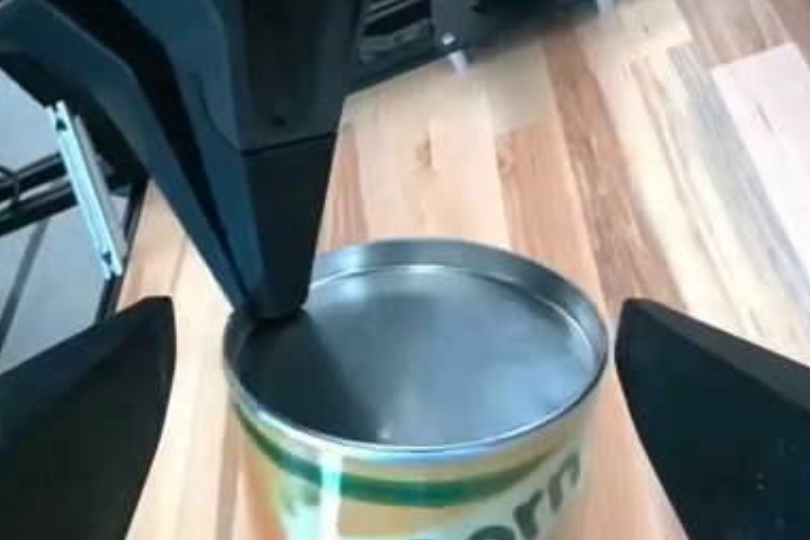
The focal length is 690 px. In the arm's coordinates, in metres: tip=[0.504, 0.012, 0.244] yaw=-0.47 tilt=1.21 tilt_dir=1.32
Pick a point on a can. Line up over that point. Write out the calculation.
Can: pixel (413, 392)
Where the gripper would land: (444, 381)
Error right in the picture: about -0.005 m
Error up in the picture: about 0.000 m
Picture right, in the arm's axes = (cos(yaw), sin(yaw)) = (cos(-0.47), sin(-0.47)) = (0.892, -0.453)
Picture up, in the arm's axes = (-sin(yaw), cos(yaw)) = (0.453, 0.892)
Move = error right * picture right + error up * picture up = -0.005 * (0.892, -0.453) + 0.000 * (0.453, 0.892) = (-0.004, 0.002) m
New position = tip + move = (0.504, 0.012) + (-0.004, 0.002) = (0.500, 0.014) m
Length of the move = sqrt((-0.004)^2 + 0.002^2) = 0.004 m
Already lined up (within 0.02 m)? 0.004 < 0.02, so yes
